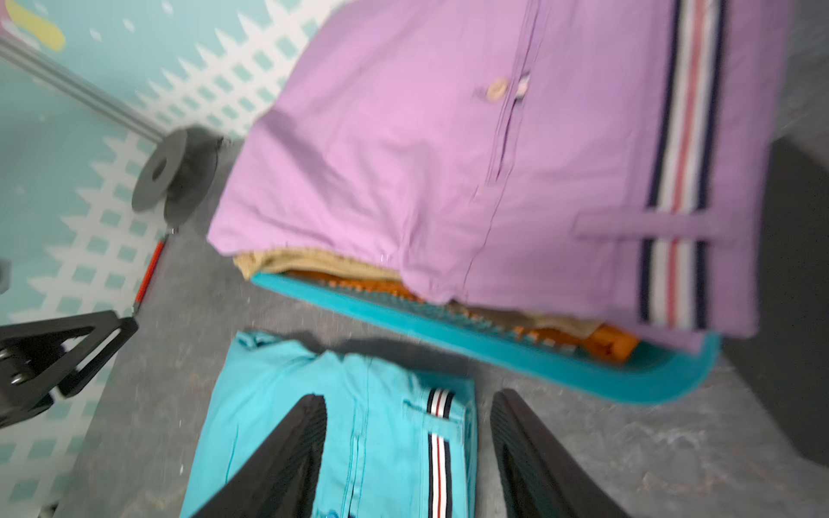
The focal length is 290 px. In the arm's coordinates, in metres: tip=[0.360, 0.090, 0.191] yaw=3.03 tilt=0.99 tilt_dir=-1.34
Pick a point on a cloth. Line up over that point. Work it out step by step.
Cloth: at (398, 466)
Going straight down, the gripper lands at: (510, 408)
Error right in the picture ≈ -0.092 m
Error up in the picture ≈ -0.042 m
Picture right, in the arm's axes = (cos(yaw), sin(yaw)) = (cos(3.03), sin(3.03)) = (-0.994, 0.111)
Picture up, in the arm's axes = (-sin(yaw), cos(yaw)) = (-0.111, -0.994)
Move = error right * picture right + error up * picture up = -0.092 * (-0.994, 0.111) + (-0.042) * (-0.111, -0.994) = (0.096, 0.032) m
Target = tip + move = (0.360, 0.090) + (0.096, 0.032) = (0.456, 0.122) m
Length of the move = sqrt(0.096^2 + 0.032^2) = 0.101 m
Lined up already (within 0.02 m)? 0.101 >= 0.02, so no
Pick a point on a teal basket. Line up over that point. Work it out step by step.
Teal basket: at (660, 374)
Going straight down, the gripper lands at: (510, 408)
Error right in the picture ≈ 0.085 m
Error up in the picture ≈ 0.016 m
Picture right, in the arm's axes = (cos(yaw), sin(yaw)) = (cos(3.03), sin(3.03)) = (-0.994, 0.111)
Picture up, in the arm's axes = (-sin(yaw), cos(yaw)) = (-0.111, -0.994)
Move = error right * picture right + error up * picture up = 0.085 * (-0.994, 0.111) + 0.016 * (-0.111, -0.994) = (-0.086, -0.006) m
Target = tip + move = (0.360, 0.090) + (-0.086, -0.006) = (0.274, 0.084) m
Length of the move = sqrt((-0.086)^2 + (-0.006)^2) = 0.086 m
Lined up already (within 0.02 m)? 0.086 >= 0.02, so no
